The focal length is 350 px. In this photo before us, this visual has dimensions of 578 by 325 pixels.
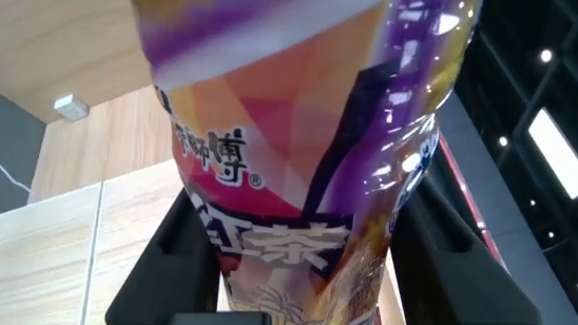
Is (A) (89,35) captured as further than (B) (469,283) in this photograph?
Yes

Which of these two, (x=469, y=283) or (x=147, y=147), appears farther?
(x=147, y=147)

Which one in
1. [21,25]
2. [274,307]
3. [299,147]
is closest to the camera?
[299,147]

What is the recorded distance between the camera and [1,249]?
1.405 feet

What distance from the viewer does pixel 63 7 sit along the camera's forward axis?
3.318ft

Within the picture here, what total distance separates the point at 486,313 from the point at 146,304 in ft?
0.215

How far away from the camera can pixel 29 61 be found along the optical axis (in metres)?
1.132

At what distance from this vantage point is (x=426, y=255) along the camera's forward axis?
0.079 m

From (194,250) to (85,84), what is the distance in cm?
139.8

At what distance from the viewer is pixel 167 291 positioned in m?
0.071

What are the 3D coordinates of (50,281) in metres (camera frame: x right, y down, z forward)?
(-0.262, 0.131, 0.371)

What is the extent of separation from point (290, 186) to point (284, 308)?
41 mm

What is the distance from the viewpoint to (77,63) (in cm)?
116.4

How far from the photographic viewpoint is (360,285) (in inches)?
3.61

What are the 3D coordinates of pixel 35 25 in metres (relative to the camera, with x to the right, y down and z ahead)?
(-0.784, -0.423, 1.043)

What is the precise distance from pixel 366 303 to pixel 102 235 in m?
0.358

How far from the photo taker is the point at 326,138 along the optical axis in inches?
2.38

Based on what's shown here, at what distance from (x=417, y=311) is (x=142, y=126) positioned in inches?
52.37

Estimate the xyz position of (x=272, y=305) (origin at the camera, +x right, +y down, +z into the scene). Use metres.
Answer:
(-0.004, 0.037, 0.090)

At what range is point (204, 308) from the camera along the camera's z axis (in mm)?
73

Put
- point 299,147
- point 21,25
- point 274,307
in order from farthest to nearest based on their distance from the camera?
point 21,25 → point 274,307 → point 299,147
